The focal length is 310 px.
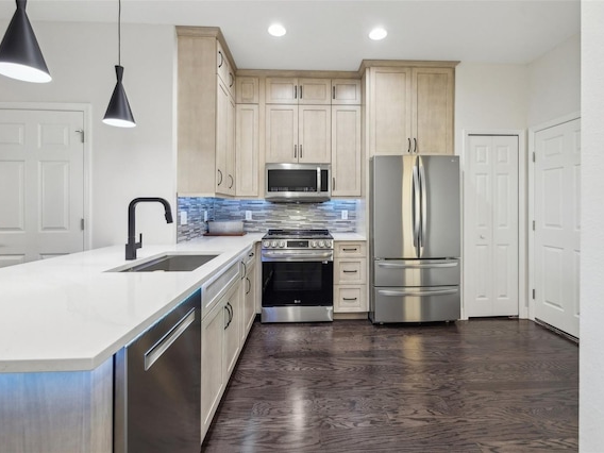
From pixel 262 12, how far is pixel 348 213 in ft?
7.89

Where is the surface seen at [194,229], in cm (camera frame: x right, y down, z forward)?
(-115, 3, 336)

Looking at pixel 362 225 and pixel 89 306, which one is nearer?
pixel 89 306

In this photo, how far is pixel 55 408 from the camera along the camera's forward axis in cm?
68

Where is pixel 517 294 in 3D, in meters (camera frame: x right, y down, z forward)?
(2.49, 0.78, 3.50)

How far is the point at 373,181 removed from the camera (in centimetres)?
330

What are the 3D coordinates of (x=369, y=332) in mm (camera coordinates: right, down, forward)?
(696, 1085, 3159)

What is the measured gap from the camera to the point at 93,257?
190 cm

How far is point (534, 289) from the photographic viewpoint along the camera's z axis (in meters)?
3.41

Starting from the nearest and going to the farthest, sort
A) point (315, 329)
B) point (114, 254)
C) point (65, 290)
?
point (65, 290)
point (114, 254)
point (315, 329)

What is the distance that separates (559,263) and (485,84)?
211cm

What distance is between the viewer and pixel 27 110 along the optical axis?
2.70 m

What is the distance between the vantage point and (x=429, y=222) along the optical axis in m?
3.25

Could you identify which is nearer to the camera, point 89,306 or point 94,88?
point 89,306

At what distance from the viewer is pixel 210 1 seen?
2.47m

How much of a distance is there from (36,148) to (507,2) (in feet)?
13.3

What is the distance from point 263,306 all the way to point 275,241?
0.72 meters

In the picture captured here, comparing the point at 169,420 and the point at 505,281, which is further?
the point at 505,281

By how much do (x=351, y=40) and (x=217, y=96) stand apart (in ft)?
4.62

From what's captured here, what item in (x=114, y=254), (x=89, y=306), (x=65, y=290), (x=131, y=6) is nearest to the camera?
(x=89, y=306)

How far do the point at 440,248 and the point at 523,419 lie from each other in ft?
5.70

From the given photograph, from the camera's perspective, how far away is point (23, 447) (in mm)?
680

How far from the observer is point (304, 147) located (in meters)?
3.73
